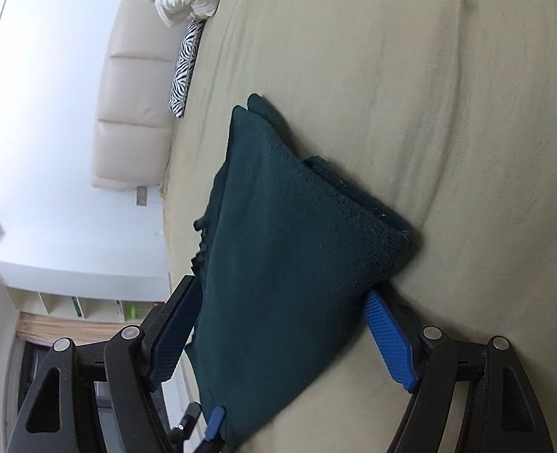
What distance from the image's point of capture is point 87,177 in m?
1.78

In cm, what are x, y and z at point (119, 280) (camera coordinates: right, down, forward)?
(-144.6, 50.0, 207.2)

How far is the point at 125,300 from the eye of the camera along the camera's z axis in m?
2.19

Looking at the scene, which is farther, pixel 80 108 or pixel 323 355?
pixel 80 108

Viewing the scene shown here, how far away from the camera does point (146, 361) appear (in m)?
0.07

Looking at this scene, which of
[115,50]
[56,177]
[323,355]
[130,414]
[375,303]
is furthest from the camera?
[56,177]

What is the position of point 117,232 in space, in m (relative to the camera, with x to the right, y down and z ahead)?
(-1.490, 0.067, 2.125)

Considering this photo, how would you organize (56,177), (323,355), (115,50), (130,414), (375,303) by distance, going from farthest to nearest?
1. (56,177)
2. (115,50)
3. (323,355)
4. (375,303)
5. (130,414)

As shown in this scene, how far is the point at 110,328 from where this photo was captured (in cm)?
234.0

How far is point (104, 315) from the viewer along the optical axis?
2382 millimetres

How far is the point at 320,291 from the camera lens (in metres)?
0.12

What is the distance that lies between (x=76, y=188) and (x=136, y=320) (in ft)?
4.98

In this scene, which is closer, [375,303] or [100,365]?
[100,365]

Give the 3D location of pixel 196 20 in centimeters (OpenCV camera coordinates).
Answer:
(-43.0, -105.3, 100.9)

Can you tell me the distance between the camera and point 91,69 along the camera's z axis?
1.31 meters

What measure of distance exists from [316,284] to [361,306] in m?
0.03

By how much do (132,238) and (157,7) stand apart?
1.96 m

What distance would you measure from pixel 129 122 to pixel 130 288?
1.48 meters

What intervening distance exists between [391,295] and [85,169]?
237.9 cm

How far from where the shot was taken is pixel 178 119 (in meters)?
1.49

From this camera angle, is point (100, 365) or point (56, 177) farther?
point (56, 177)

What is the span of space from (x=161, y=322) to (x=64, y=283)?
2734 mm

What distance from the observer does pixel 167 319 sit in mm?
81
